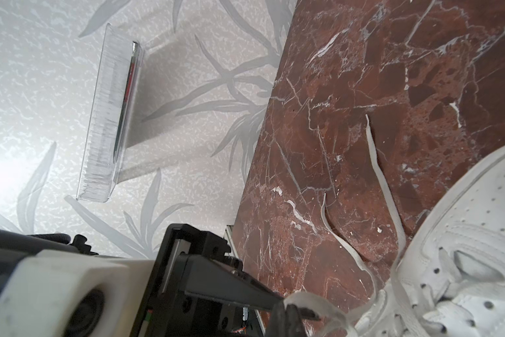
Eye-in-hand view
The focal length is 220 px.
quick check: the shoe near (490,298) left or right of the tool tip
Right
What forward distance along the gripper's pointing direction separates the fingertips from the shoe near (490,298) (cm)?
~1.4 centimeters
